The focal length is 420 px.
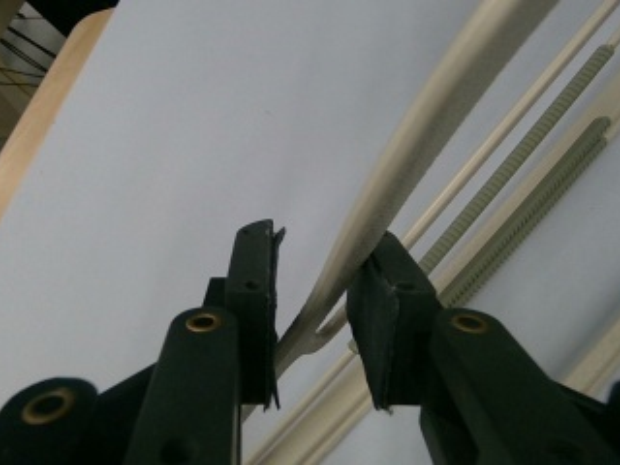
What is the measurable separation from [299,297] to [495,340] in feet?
0.474

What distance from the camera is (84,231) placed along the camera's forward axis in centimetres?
27.9

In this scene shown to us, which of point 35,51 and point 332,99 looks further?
point 35,51

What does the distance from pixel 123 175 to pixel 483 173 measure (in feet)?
0.767

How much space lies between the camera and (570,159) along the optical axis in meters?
0.197

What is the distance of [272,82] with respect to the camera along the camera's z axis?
0.289 meters

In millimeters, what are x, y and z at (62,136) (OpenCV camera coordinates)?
(-213, -83, 341)

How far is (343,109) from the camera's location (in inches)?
10.11

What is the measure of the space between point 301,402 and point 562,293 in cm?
11.6

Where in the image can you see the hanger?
[402,163]

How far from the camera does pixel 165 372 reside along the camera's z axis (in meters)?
0.059

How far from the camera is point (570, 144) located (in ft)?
0.662

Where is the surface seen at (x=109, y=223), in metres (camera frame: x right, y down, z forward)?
(-0.138, -0.006, 0.276)

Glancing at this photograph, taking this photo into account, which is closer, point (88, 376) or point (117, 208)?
point (88, 376)

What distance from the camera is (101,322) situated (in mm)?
239

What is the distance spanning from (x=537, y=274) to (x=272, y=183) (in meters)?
0.141

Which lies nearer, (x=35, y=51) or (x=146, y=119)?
(x=146, y=119)

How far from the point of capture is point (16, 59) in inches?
52.63
